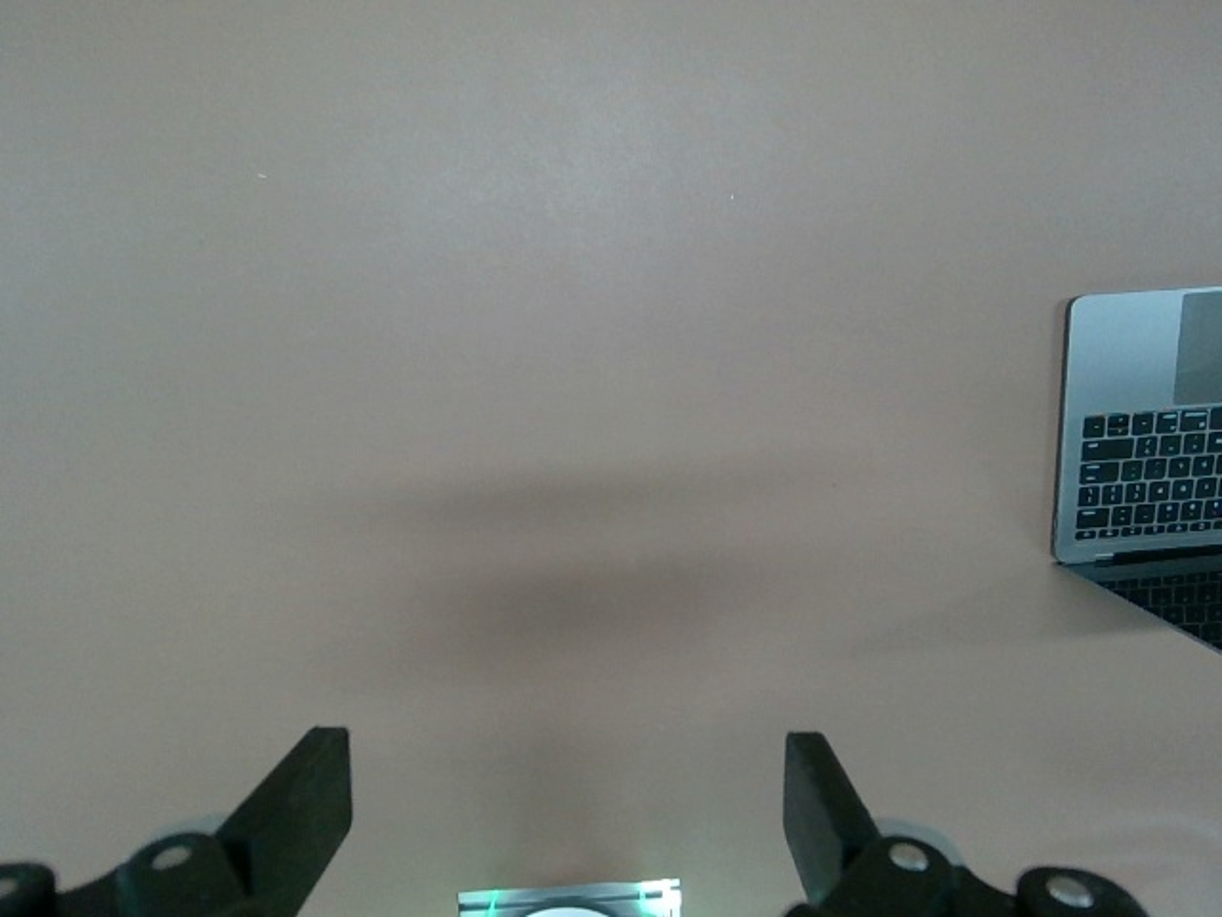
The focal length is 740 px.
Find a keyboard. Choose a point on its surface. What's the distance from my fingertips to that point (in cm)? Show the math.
Where the fingertips would meet: at (570, 746), depth ≈ 16.4 cm
Keyboard: at (1152, 463), depth ≈ 57.4 cm
Ahead = object depth − fingertip depth = 57.4 − 16.4 = 41.0 cm
Right of the fingertips ≈ 43.0 cm
Down from the fingertips ≈ -6.5 cm
Total distance = √(ahead² + right² + down²) = √(41.0² + 43.0² + (-6.5)²) = 59.8 cm
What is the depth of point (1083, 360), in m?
0.555
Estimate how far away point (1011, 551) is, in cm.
59.1
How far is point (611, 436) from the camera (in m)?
0.557
